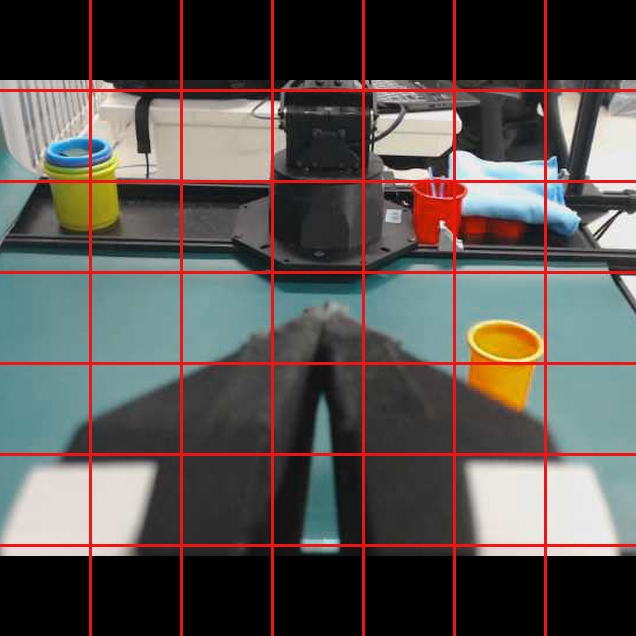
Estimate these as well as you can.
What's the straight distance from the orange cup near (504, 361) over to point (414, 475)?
49.4 centimetres.

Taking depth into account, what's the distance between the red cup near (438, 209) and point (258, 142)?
53.9 centimetres.

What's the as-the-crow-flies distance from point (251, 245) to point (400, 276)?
16.4 centimetres.

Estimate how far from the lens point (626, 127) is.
370.6 centimetres.

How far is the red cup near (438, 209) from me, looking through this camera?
81.4 centimetres.

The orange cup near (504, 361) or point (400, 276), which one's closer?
The orange cup near (504, 361).

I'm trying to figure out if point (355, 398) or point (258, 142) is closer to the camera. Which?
Point (355, 398).

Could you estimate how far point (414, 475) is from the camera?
8.8 centimetres.

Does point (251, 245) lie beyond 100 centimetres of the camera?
No.

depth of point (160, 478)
8.1 centimetres.

